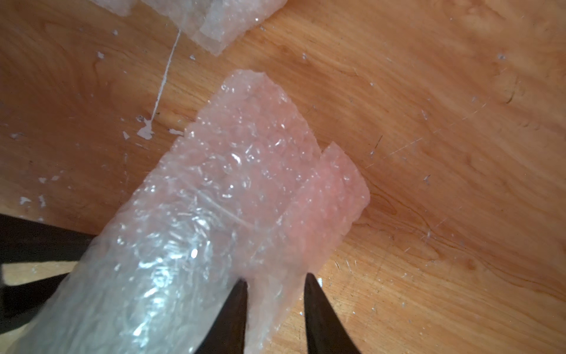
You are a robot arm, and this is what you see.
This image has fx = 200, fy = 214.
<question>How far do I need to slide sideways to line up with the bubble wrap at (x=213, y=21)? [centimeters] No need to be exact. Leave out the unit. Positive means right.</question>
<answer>-5</answer>
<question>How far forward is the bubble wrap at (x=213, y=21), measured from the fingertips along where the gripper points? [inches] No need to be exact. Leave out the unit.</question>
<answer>4</answer>
